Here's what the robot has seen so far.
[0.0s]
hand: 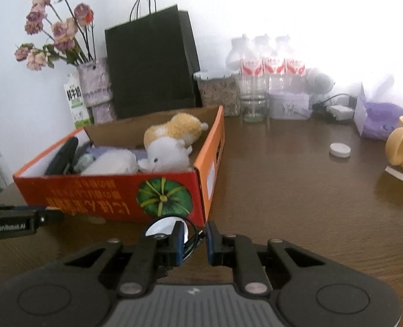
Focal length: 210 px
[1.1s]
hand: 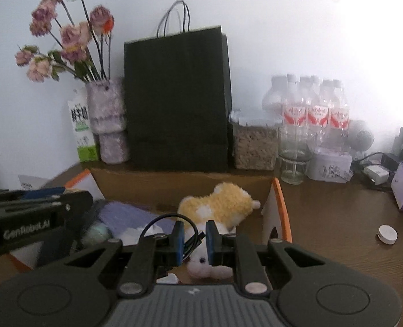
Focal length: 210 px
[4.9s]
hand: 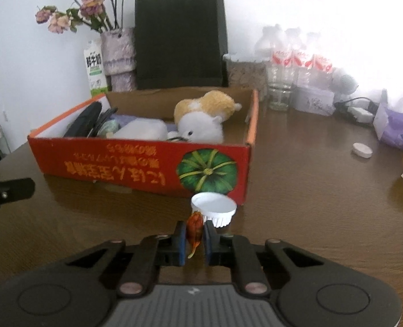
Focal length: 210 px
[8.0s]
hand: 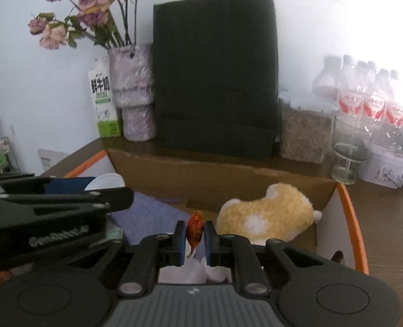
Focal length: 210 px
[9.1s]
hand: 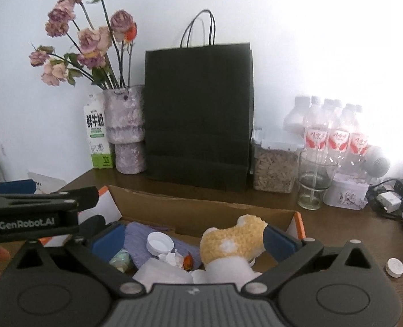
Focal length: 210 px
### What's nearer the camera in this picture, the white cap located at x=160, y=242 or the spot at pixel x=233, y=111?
the white cap located at x=160, y=242

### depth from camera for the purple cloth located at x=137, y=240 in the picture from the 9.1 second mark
~28.3 centimeters

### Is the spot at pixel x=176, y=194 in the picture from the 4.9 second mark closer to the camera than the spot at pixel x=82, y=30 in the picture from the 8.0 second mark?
yep

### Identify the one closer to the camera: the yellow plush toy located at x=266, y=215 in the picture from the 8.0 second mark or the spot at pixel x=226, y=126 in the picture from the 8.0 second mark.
the yellow plush toy located at x=266, y=215 in the picture from the 8.0 second mark

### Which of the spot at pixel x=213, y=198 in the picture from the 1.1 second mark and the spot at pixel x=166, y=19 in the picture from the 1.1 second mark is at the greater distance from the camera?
the spot at pixel x=166, y=19 in the picture from the 1.1 second mark

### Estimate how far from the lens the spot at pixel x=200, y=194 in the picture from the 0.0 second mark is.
~19.9 centimeters

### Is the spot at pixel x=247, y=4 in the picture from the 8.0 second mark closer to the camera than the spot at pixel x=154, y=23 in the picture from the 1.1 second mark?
yep

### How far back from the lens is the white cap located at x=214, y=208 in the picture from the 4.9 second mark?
~17.8 centimeters

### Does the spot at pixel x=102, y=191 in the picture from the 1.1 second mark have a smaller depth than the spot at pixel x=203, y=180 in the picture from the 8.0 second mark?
nope

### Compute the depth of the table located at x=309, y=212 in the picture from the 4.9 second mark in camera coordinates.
~20.4 centimeters

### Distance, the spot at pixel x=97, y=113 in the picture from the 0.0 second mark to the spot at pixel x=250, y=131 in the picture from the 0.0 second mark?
~50.5 centimeters

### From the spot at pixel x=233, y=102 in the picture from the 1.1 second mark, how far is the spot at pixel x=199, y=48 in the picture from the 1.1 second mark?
~18.6 centimeters

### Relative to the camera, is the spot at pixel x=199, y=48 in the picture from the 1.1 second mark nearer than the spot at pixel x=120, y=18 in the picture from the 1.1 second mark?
yep

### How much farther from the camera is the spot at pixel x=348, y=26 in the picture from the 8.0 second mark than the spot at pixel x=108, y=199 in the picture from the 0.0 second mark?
8.5 centimeters

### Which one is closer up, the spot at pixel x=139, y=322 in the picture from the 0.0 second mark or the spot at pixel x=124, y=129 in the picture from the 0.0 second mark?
the spot at pixel x=139, y=322 in the picture from the 0.0 second mark

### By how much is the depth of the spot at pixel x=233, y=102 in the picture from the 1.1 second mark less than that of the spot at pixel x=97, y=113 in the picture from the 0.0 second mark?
9.7 centimeters

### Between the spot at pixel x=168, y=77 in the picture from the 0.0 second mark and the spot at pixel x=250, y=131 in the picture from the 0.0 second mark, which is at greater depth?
the spot at pixel x=168, y=77 in the picture from the 0.0 second mark

